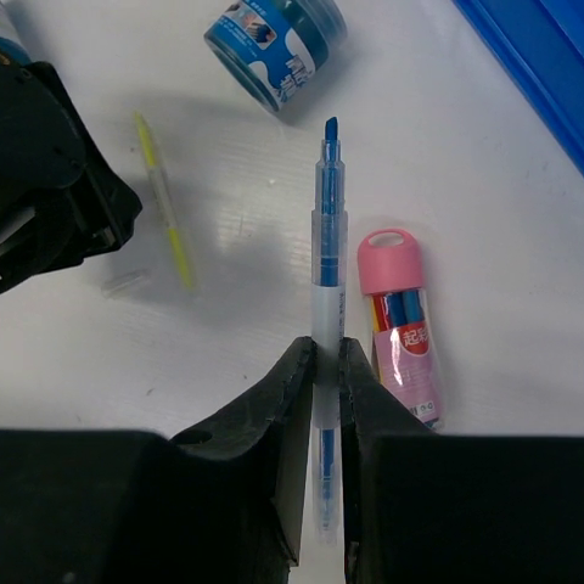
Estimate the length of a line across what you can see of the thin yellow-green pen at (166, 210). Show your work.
Real span ≈ 13.7 cm
Opposite edges: (138, 112), (189, 290)
Span in the image = √((189 − 138)² + (290 − 112)²) = 185 px
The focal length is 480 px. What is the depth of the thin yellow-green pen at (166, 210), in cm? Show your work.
Depth = focal length × real span ÷ span in the image = 480 × 13.7 ÷ 185 = 35.5 cm
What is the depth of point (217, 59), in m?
0.348
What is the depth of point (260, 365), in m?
0.342
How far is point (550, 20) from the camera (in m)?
0.258
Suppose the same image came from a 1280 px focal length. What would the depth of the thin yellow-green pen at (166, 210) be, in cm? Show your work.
Depth = focal length × real span ÷ span in the image = 1280 × 13.7 ÷ 185 = 94.8 cm
